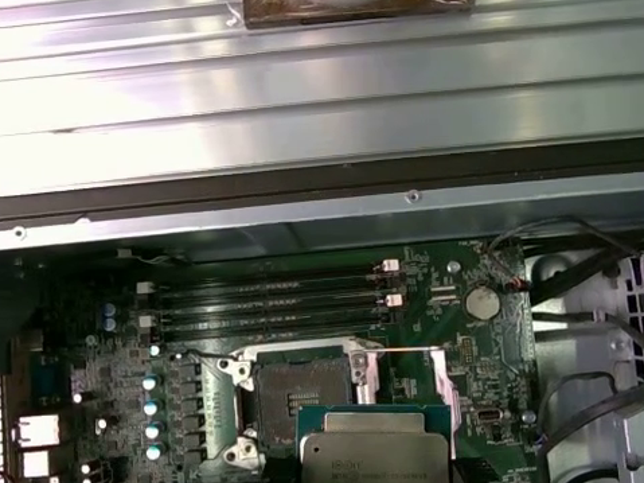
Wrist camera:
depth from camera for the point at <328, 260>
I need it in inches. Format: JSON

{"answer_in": 13.0}

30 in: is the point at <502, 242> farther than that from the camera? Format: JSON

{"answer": false}

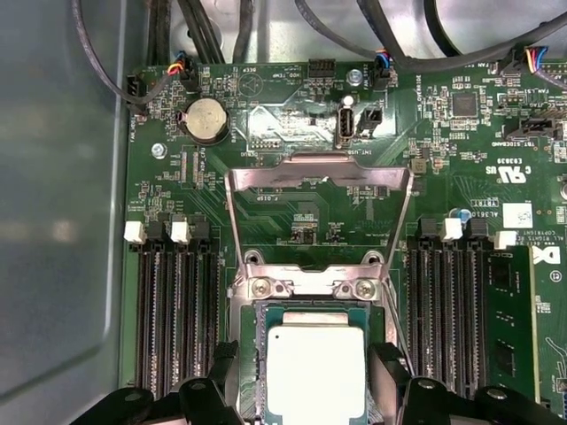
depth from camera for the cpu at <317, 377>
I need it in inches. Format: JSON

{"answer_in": 5.8}

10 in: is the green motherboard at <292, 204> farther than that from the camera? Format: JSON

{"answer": false}

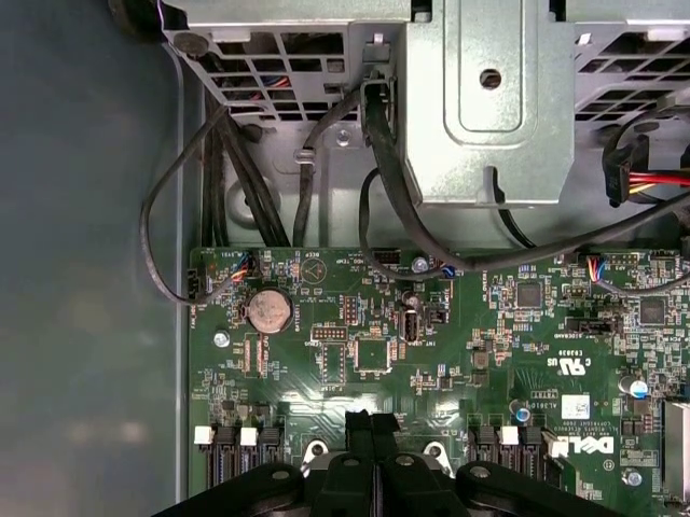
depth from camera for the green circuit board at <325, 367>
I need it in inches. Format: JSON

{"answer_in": 8.0}

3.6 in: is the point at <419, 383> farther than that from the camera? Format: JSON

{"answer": true}

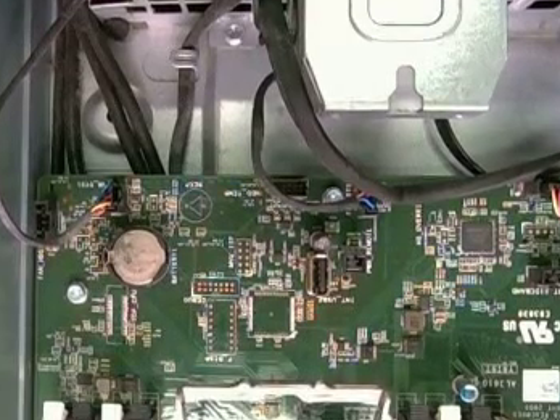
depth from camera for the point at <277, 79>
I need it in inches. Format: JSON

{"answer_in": 6.5}

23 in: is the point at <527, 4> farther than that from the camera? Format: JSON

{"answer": false}

